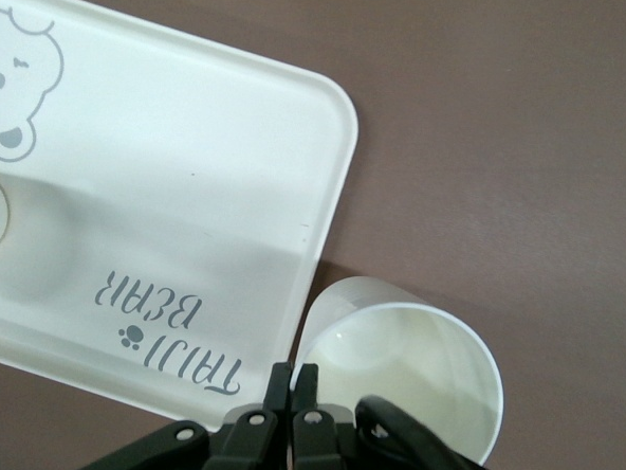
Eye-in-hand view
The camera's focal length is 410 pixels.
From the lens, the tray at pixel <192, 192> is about 25.2 cm away.
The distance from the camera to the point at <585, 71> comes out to 24.2 cm.
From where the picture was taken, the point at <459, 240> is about 25.0 cm away.
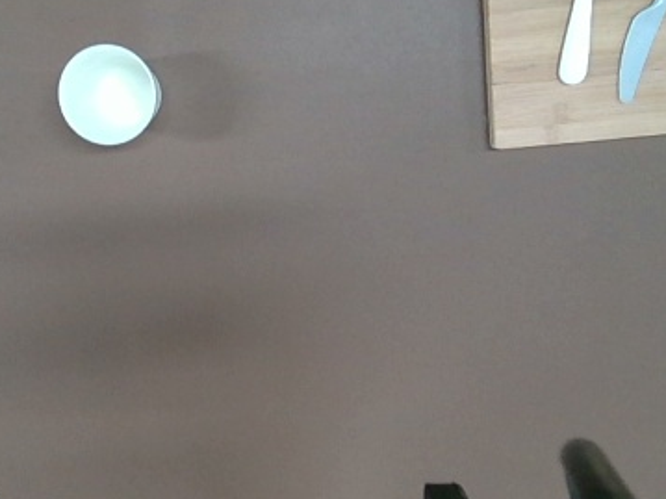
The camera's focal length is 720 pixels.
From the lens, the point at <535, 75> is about 62.1 cm away.
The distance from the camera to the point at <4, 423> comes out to 67.6 cm.
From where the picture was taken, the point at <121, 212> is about 64.0 cm away.
